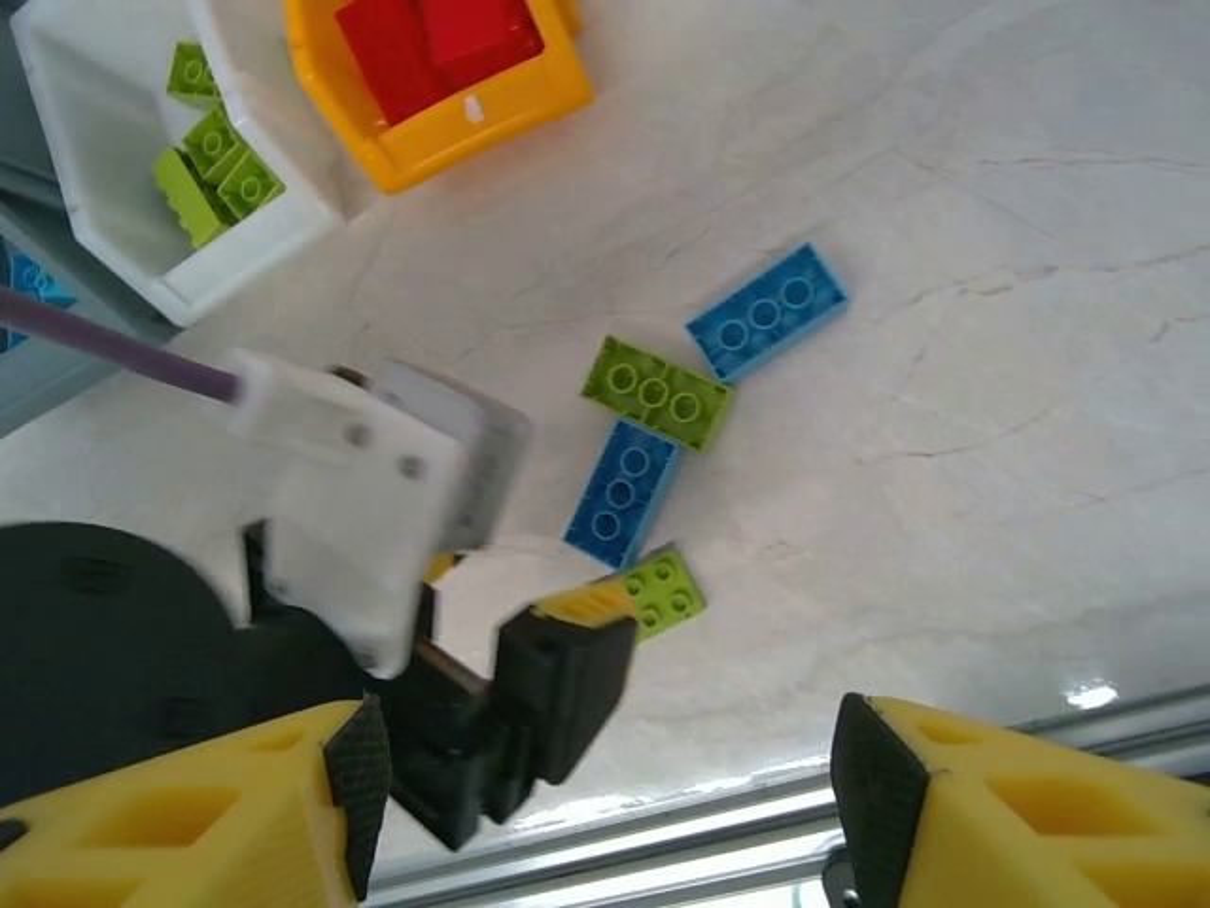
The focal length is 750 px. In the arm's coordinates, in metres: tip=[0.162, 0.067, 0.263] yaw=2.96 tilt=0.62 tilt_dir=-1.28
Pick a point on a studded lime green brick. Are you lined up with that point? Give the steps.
Studded lime green brick: pixel (656, 591)
Where the gripper would land if lowered straight down: (782, 576)
Offset right in the image ≈ -0.056 m
Offset up in the image ≈ -0.006 m
Image right, in the arm's axes = (cos(yaw), sin(yaw)) = (cos(2.96), sin(2.96)) = (-0.984, 0.181)
Image up, in the arm's axes = (-sin(yaw), cos(yaw)) = (-0.181, -0.984)
Move = offset right × image right + offset up × image up = -0.056 × (-0.984, 0.181) + (-0.006) × (-0.181, -0.984) = (0.056, -0.004) m
Goal = tip + move = (0.162, 0.067) + (0.056, -0.004) = (0.218, 0.063) m
Length of the move = √(0.056² + (-0.004)²) = 0.056 m
Lined up (within 0.02 m)? 0.056 ≥ 0.02, so no
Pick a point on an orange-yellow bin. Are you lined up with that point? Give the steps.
Orange-yellow bin: pixel (407, 161)
Where the gripper would land if lowered straight down: (782, 576)
Offset right in the image ≈ -0.170 m
Offset up in the image ≈ 0.205 m
Image right, in the arm's axes = (cos(yaw), sin(yaw)) = (cos(2.96), sin(2.96)) = (-0.984, 0.181)
Image up, in the arm's axes = (-sin(yaw), cos(yaw)) = (-0.181, -0.984)
Move = offset right × image right + offset up × image up = -0.170 × (-0.984, 0.181) + 0.205 × (-0.181, -0.984) = (0.130, -0.232) m
Goal = tip + move = (0.162, 0.067) + (0.130, -0.232) = (0.292, -0.165) m
Length of the move = √(0.130² + (-0.232)²) = 0.266 m
Lined up (within 0.02 m)? 0.266 ≥ 0.02, so no
